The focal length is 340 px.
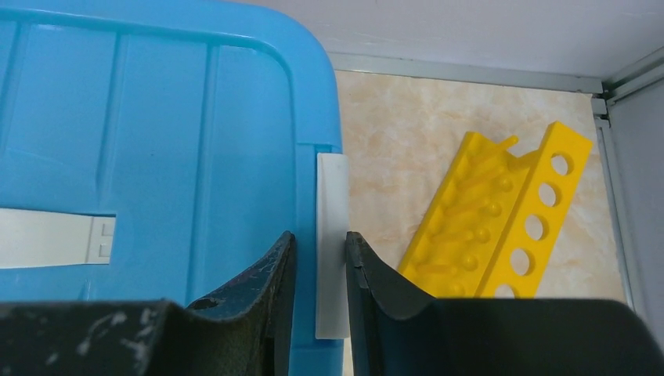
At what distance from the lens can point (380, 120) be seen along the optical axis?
1.214 feet

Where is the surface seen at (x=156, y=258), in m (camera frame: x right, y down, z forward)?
(-0.081, 0.031, 0.156)

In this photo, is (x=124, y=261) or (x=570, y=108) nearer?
(x=124, y=261)

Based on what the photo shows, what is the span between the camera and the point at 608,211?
389 millimetres

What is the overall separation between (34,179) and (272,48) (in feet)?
0.429

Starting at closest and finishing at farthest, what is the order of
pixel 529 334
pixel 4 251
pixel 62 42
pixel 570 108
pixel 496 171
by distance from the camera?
pixel 529 334
pixel 4 251
pixel 62 42
pixel 496 171
pixel 570 108

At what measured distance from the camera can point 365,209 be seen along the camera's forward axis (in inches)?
13.63

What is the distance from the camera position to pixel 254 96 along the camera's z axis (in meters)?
0.177

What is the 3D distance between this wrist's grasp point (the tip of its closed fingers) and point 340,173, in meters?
0.031

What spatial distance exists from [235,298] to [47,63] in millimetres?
177

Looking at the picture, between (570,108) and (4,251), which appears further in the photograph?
(570,108)

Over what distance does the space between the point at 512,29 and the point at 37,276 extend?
17.57 inches

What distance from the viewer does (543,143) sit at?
0.976ft

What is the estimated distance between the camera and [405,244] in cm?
34.5

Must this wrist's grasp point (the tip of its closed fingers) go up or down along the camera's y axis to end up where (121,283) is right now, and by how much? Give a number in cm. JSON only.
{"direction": "down", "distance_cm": 2.2}

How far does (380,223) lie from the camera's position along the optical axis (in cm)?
34.6

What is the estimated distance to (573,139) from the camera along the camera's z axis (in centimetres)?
29.4

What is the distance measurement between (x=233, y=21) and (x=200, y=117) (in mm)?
53

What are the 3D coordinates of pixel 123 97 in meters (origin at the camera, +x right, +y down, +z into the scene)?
(-0.105, -0.047, 0.169)

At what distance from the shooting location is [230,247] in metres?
0.160

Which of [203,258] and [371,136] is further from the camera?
[371,136]

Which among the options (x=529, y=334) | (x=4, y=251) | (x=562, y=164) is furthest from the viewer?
(x=562, y=164)

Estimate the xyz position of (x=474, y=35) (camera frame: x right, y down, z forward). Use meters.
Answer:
(0.158, -0.172, 0.375)

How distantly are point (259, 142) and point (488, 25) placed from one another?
12.44 inches

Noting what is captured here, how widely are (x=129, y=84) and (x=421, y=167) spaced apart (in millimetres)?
280

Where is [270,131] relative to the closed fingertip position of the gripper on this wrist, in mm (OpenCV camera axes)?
(-28, -51, 24)

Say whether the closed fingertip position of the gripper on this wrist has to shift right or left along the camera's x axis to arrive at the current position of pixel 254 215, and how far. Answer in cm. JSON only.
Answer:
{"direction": "left", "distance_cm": 3.3}
